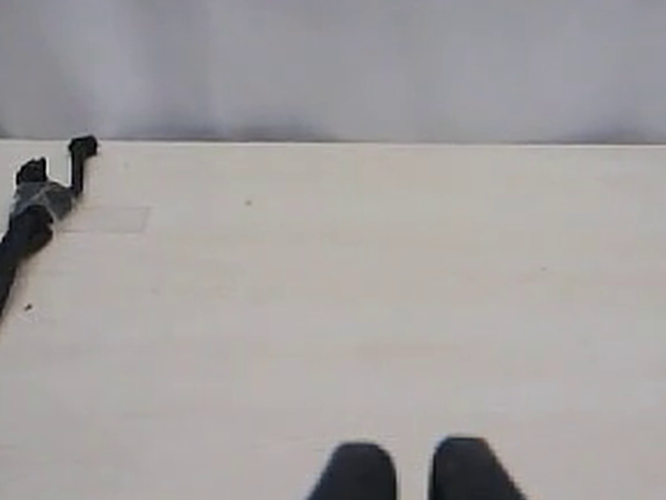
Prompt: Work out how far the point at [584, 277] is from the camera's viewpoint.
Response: ~0.584 m

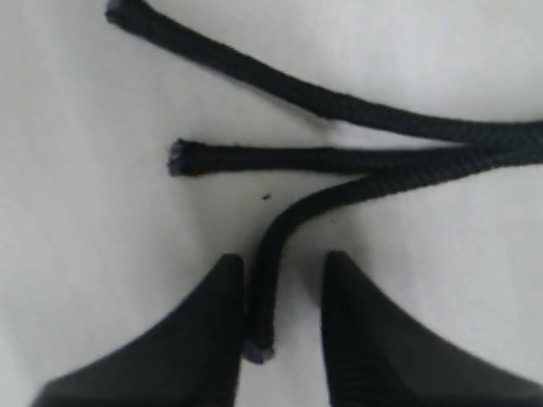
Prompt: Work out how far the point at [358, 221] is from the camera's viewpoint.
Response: ~0.125 m

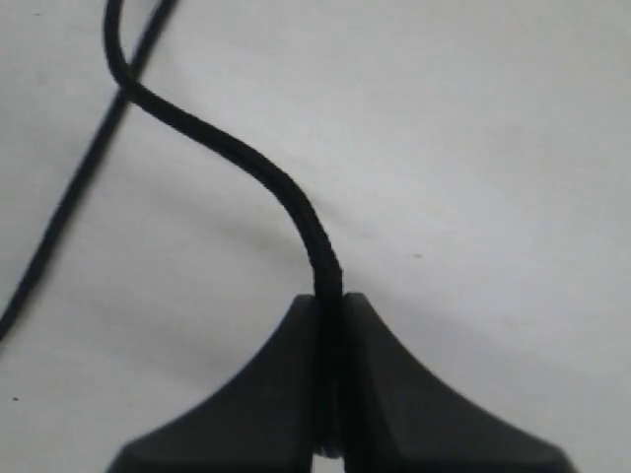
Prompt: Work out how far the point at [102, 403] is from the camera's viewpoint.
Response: ~0.246 m

